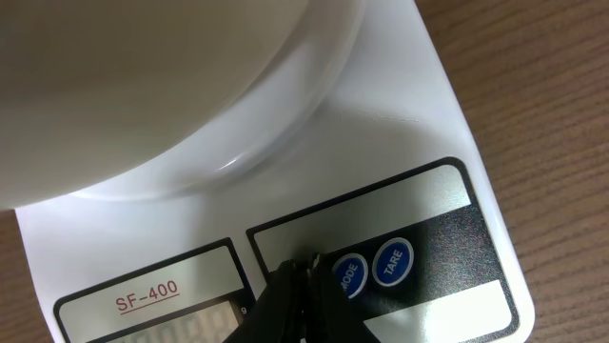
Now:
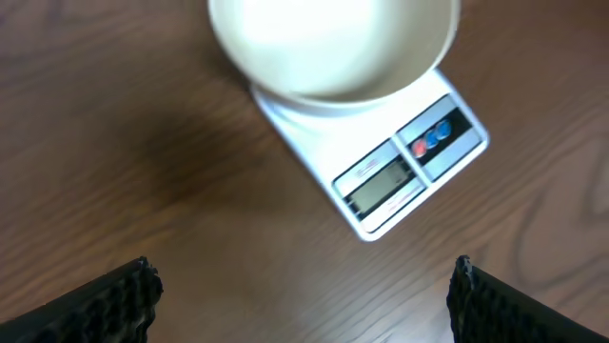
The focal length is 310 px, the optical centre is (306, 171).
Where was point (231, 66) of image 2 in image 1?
out of view
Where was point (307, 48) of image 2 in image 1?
out of view
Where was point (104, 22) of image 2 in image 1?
out of view
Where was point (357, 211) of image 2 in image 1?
out of view
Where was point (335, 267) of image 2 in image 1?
out of view
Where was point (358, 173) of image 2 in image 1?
[120, 304]
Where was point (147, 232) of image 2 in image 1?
out of view
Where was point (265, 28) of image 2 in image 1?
out of view
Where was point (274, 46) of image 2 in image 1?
out of view
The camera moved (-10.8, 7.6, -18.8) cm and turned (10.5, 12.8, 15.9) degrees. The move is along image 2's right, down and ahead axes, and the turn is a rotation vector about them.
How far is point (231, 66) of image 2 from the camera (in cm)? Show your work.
In image 1: out of view, so can't triangulate
Estimated depth ≈ 30.3 cm
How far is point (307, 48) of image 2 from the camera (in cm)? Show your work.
In image 1: out of view, so can't triangulate
Estimated depth ≈ 26.5 cm
